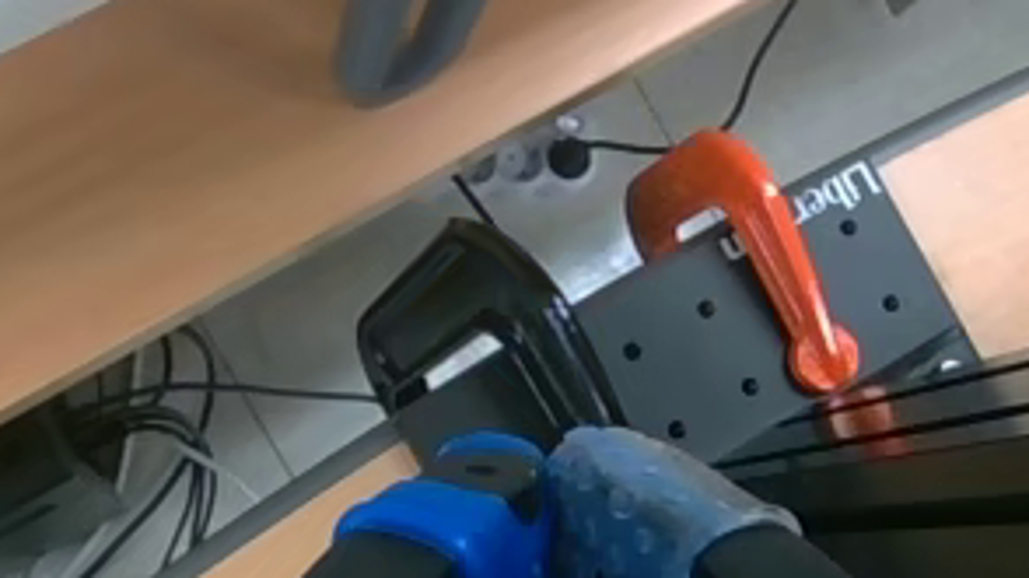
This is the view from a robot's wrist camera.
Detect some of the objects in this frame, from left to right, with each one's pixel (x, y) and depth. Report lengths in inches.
1. black clamp: [467, 281]; 18.5 in
2. black metal mounting plate: [691, 345]; 18.3 in
3. orange clamp: [712, 169]; 18.4 in

